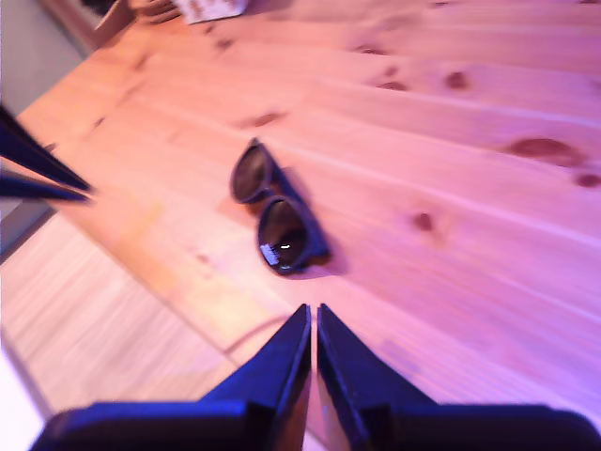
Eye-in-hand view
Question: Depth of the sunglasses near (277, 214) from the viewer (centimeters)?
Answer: 32.3

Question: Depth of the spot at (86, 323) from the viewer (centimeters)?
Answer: 36.2

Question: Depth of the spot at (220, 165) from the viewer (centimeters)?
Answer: 42.7

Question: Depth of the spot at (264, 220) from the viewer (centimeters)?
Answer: 32.8

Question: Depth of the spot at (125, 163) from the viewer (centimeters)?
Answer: 50.1

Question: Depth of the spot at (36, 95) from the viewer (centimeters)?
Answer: 78.4

